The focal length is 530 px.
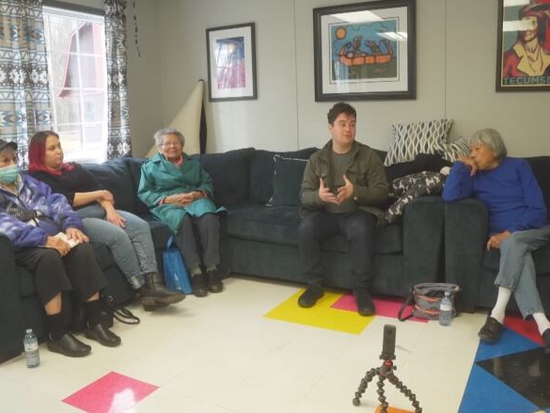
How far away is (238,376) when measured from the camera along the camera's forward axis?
2.36 meters

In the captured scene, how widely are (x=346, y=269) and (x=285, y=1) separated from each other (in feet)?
7.57

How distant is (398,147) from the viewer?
12.4 feet

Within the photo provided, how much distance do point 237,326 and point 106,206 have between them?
1131mm

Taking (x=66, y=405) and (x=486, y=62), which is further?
(x=486, y=62)

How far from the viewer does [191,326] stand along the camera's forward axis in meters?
2.93

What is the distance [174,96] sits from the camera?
5039mm

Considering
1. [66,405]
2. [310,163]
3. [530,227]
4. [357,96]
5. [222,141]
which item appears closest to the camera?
[66,405]

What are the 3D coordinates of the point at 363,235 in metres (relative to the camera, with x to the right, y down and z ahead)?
(0.51, 0.17, 3.06)

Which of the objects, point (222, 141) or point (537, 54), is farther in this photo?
point (222, 141)

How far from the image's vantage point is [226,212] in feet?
12.2

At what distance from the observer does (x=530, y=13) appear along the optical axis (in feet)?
11.3

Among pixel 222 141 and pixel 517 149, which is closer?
pixel 517 149

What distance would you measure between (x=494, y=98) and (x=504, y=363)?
197 cm

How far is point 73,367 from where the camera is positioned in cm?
250

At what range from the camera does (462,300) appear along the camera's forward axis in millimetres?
2964

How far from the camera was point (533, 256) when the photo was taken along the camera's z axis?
272 centimetres

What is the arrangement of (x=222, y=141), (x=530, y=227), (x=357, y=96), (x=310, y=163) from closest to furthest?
1. (x=530, y=227)
2. (x=310, y=163)
3. (x=357, y=96)
4. (x=222, y=141)

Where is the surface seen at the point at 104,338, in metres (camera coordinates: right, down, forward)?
(-0.86, 0.67, 2.71)

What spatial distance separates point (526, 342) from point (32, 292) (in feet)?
7.96

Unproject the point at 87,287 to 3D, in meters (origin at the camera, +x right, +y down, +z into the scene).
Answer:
(-0.96, 0.41, 2.72)

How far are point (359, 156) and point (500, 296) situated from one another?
1.16 meters

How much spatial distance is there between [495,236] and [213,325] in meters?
1.58
